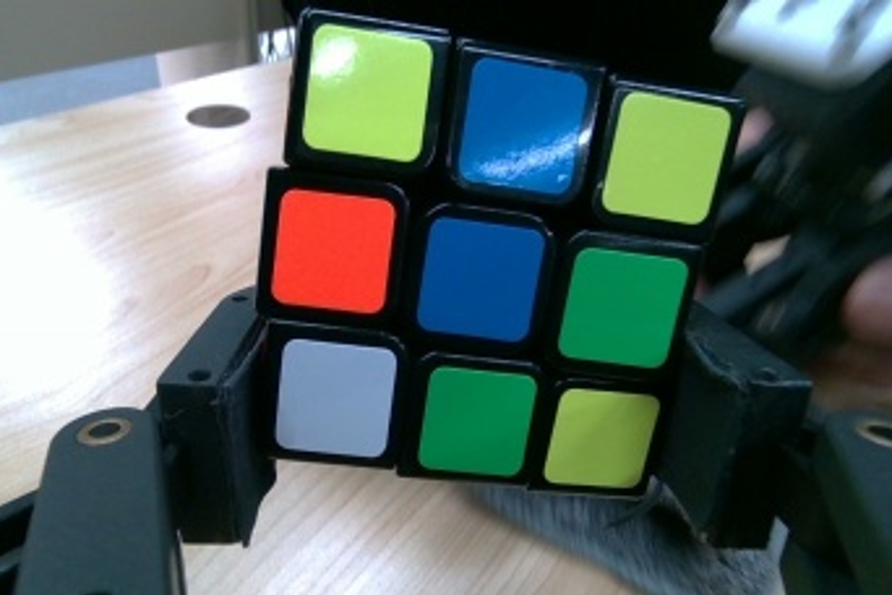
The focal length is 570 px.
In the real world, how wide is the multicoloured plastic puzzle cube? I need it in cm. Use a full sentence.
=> A gripper closing on the multicoloured plastic puzzle cube needs an opening of about 6.2 cm.
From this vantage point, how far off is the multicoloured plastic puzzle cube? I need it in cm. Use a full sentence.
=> The distance from the camera to the multicoloured plastic puzzle cube is 8.0 cm.
